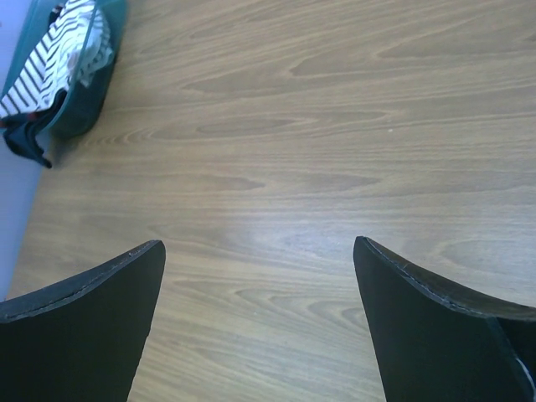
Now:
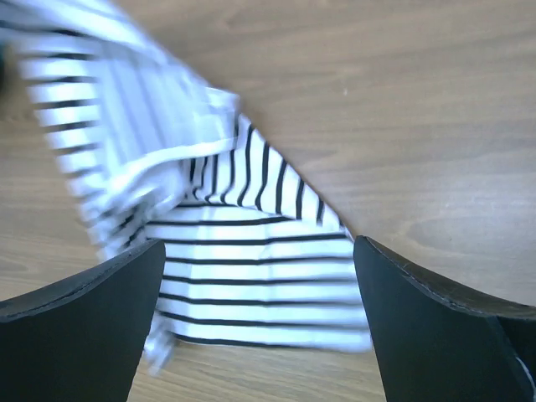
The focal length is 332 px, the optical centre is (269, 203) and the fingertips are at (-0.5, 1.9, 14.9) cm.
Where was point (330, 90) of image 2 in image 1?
[377, 128]
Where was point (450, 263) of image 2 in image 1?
[481, 281]
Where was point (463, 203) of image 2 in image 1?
[494, 228]
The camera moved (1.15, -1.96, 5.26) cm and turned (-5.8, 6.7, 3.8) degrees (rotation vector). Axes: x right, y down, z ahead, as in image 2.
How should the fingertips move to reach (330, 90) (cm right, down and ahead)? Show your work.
Match in image 1: (377, 128)
Lens distortion: small
Corrected for the turn = (377, 128) rotated by (5.8, -6.7, -3.8) degrees = (332, 89)
Disparity in x = 332 - 330 = 2 px, too small to triangulate
Estimated depth ≈ 29.4 cm
Right of the camera = (x - centre x) * depth / focal length = (330 - 269) * 29.4 / 332 = 5.4 cm
Down from the camera = (y - centre y) * depth / focal length = (90 - 203) * 29.4 / 332 = -10.0 cm
From the fingertips = (right, down, depth) - fingertips = (5.4, -10.0, 29.4) - (-0.5, 1.9, 14.9) = (5.9, -11.9, 14.5) cm
Would the fingertips close on that exact spot? no
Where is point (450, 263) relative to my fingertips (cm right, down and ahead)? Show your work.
Match in image 1: (481, 281)
Lens distortion: small
Corrected for the turn = (481, 281) rotated by (5.8, -6.7, -3.8) degrees = (430, 231)
Disparity in y = 231 - 263 = -32 px
Pixels from centre = 231 - 203 = 28 px
Depth = (focal length * move down - pixels from centre * move ahead) / disparity = (332 * (-1.96) - 28 * 5.26) / (-32) = (-650.72 - 147.28) / (-32) = -798 / (-32) = 24.9 cm
Right of the camera ≈ 13.7 cm
Down from the camera ≈ 4.6 cm
From the fingertips = (right, down, depth) - fingertips = (13.7, 4.6, 24.9) - (-0.5, 1.9, 14.9) = (14.2, 2.7, 10.0) cm
Would the fingertips close on that exact spot? no
